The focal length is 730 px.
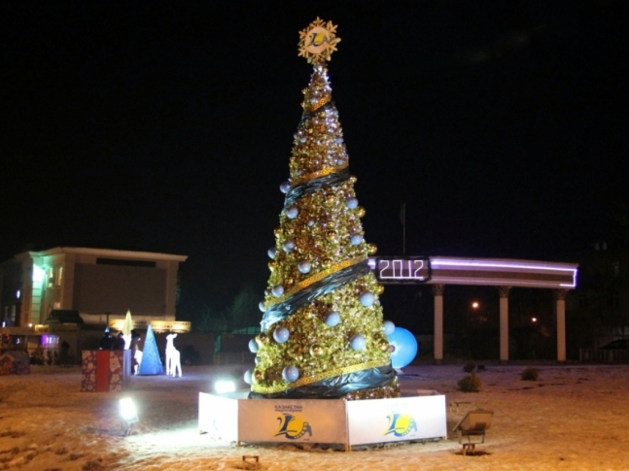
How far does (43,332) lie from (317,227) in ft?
124

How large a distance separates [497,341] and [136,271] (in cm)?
2721

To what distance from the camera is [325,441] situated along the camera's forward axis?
36.9 ft

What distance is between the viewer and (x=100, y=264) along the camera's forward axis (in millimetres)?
54128

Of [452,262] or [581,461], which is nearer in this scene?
[581,461]

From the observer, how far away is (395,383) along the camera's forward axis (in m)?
12.6

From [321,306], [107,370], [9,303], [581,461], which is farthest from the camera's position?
[9,303]

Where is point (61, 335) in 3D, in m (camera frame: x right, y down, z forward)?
(-13.88, 5.50, 40.08)

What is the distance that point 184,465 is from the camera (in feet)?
33.3

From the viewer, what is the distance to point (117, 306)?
178ft

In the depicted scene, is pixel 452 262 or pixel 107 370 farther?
pixel 452 262

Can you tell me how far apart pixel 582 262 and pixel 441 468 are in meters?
51.2

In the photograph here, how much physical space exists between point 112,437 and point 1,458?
1.98 meters

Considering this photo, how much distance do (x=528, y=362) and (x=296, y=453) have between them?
28.8 m

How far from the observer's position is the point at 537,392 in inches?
801

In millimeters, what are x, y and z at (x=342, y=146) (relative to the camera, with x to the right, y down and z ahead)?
(516, -1635, 13310)

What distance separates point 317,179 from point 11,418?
25.8ft

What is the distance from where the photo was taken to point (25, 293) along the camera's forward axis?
193 ft

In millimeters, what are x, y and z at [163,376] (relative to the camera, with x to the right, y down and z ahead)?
(-6017, 5630, 29115)

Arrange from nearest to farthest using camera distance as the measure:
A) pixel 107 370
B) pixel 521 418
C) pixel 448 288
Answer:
pixel 521 418 → pixel 107 370 → pixel 448 288

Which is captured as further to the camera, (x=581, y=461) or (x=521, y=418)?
(x=521, y=418)

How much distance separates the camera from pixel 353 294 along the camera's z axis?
1240 cm

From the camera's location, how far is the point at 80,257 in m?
53.4
